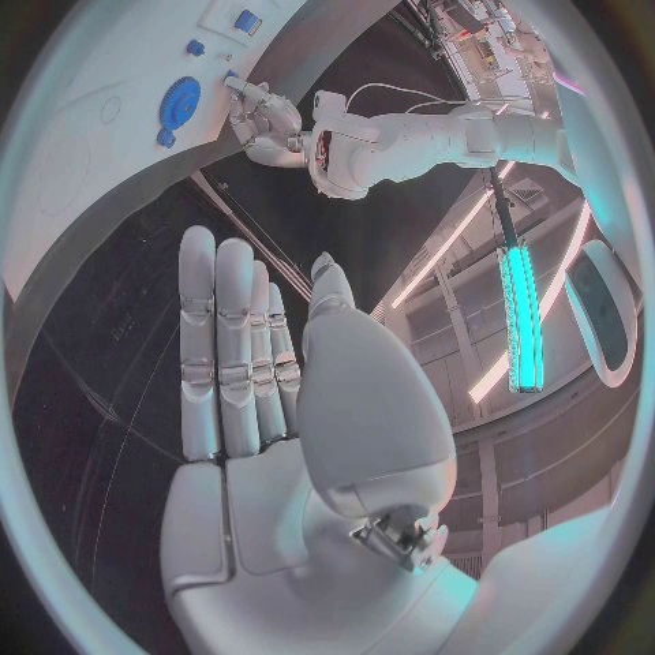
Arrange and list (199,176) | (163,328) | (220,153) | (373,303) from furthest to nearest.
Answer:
(373,303)
(199,176)
(163,328)
(220,153)

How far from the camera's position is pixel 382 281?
1181 mm

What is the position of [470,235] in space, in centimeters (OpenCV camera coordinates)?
(256.7, -125.7, 239.7)

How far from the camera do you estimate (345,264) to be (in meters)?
1.094

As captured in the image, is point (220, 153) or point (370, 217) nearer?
point (220, 153)

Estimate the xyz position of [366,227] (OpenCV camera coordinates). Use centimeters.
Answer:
(26.3, -46.1, 98.8)

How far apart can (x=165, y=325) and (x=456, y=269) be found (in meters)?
3.551

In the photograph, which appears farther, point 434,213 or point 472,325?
point 472,325

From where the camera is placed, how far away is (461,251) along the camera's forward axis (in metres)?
2.469

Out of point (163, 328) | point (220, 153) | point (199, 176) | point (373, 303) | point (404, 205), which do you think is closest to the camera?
point (220, 153)

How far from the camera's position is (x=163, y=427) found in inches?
19.14

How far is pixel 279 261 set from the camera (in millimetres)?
966

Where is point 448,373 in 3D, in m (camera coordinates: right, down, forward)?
(1.770, 0.521, 2.165)

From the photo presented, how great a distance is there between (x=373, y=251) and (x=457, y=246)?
257.7 cm

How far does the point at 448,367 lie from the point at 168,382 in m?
2.897

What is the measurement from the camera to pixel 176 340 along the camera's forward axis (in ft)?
1.873

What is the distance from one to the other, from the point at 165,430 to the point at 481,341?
3.061 meters

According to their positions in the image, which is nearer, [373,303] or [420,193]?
[420,193]

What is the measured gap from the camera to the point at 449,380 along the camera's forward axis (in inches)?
83.02

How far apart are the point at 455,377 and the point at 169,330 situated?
287.0 centimetres

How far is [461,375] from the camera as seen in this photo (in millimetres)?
1983

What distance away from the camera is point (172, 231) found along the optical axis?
22.73 inches

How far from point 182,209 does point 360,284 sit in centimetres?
105.5
